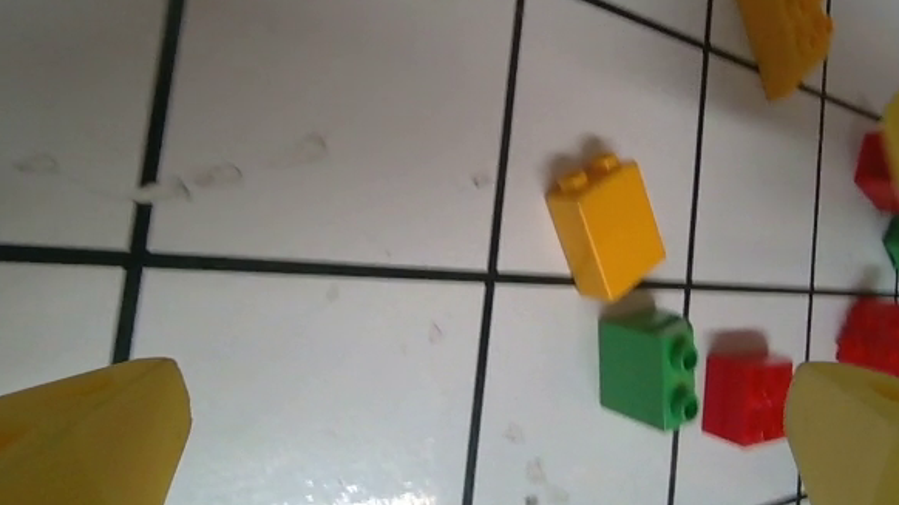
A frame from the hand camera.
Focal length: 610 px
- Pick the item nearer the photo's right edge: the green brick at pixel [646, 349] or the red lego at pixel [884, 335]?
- The red lego
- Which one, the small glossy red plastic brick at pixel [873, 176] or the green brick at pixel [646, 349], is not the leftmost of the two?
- The small glossy red plastic brick
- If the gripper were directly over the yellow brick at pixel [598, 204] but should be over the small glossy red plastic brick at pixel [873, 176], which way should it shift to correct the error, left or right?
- Right
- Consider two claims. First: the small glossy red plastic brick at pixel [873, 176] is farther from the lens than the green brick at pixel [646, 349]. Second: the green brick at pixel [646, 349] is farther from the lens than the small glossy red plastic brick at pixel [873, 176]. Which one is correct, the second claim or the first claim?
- The first claim
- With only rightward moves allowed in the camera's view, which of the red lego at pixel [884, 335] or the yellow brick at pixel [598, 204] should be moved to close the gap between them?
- The yellow brick
